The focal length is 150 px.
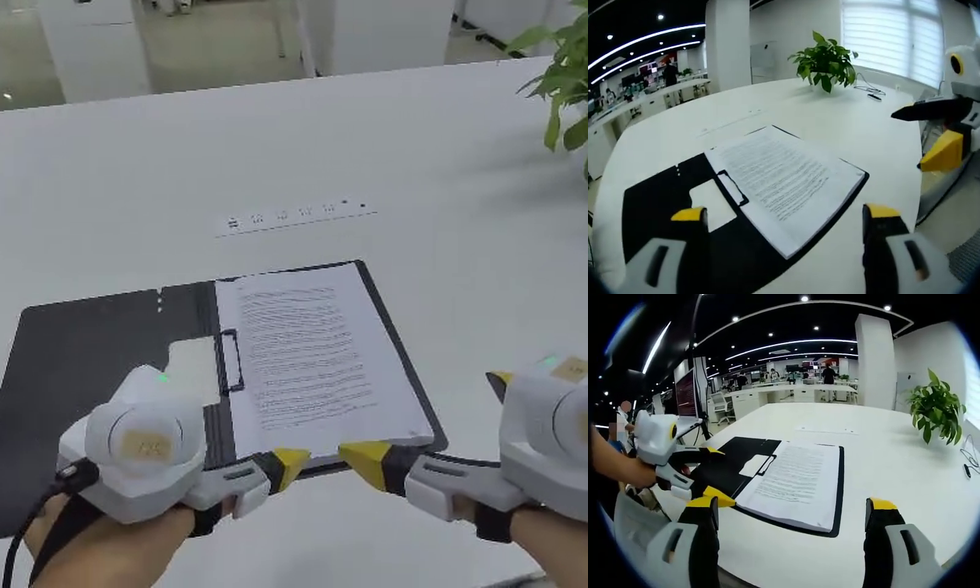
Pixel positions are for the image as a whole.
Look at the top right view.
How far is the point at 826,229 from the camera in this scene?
18.3cm

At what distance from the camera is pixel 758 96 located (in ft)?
2.586

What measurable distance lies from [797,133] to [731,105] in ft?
1.372

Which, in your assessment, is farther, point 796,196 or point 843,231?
point 796,196

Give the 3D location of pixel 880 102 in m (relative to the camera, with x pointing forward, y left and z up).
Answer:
(0.747, -0.592, 0.267)

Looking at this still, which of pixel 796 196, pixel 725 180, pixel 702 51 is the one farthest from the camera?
pixel 702 51

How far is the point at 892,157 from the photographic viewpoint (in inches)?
12.08

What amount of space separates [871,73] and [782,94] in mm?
1847

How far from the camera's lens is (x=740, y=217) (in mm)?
198

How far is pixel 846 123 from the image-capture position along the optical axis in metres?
0.472

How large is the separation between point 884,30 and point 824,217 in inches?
99.81

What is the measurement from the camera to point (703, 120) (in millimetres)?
523

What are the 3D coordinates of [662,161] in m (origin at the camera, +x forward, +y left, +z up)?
(0.304, 0.327, -0.045)

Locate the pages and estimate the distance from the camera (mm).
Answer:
[784,178], 260 mm

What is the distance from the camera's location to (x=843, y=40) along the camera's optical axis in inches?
72.42

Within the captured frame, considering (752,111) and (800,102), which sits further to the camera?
(800,102)

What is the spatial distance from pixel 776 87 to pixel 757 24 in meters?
3.275

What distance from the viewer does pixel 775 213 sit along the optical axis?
20.1cm
